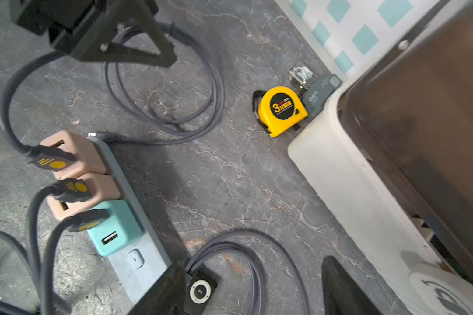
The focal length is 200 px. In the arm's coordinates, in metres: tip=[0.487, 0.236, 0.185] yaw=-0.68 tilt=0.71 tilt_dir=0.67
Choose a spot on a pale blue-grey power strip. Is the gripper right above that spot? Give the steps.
Pale blue-grey power strip: at (147, 251)
Going straight down, the gripper lands at: (225, 238)
Gap right in the picture ≈ -0.083 m
Gap up in the picture ≈ -0.009 m
Picture right, in the arm's axes = (cos(yaw), sin(yaw)) = (cos(-0.68), sin(-0.68)) = (0.778, -0.629)
Picture up, in the arm's axes = (-sin(yaw), cos(yaw)) = (0.629, 0.778)
Move = gap right × picture right + gap up × picture up = -0.083 × (0.778, -0.629) + (-0.009) × (0.629, 0.778) = (-0.070, 0.045) m
Target = tip + move = (0.487, 0.236) + (-0.070, 0.045) = (0.417, 0.281) m
Length of the move = √((-0.070)² + 0.045²) = 0.083 m
Lined up (within 0.02 m)? 0.083 ≥ 0.02, so no
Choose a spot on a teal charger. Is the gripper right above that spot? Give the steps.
Teal charger: at (117, 232)
Going straight down, the gripper lands at: (225, 238)
Gap right in the picture ≈ -0.098 m
Gap up in the picture ≈ 0.012 m
Picture right, in the arm's axes = (cos(yaw), sin(yaw)) = (cos(-0.68), sin(-0.68)) = (0.778, -0.629)
Picture up, in the arm's axes = (-sin(yaw), cos(yaw)) = (0.629, 0.778)
Move = gap right × picture right + gap up × picture up = -0.098 × (0.778, -0.629) + 0.012 × (0.629, 0.778) = (-0.069, 0.071) m
Target = tip + move = (0.487, 0.236) + (-0.069, 0.071) = (0.418, 0.307) m
Length of the move = √((-0.069)² + 0.071²) = 0.099 m
Lined up (within 0.02 m)? 0.099 ≥ 0.02, so no
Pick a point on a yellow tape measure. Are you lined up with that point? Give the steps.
Yellow tape measure: at (281, 112)
Going straight down, the gripper lands at: (225, 238)
Gap right in the picture ≈ 0.066 m
Gap up in the picture ≈ 0.150 m
Picture right, in the arm's axes = (cos(yaw), sin(yaw)) = (cos(-0.68), sin(-0.68)) = (0.778, -0.629)
Picture up, in the arm's axes = (-sin(yaw), cos(yaw)) = (0.629, 0.778)
Move = gap right × picture right + gap up × picture up = 0.066 × (0.778, -0.629) + 0.150 × (0.629, 0.778) = (0.146, 0.075) m
Target = tip + move = (0.487, 0.236) + (0.146, 0.075) = (0.633, 0.311) m
Length of the move = √(0.146² + 0.075²) = 0.164 m
Lined up (within 0.02 m)? 0.164 ≥ 0.02, so no
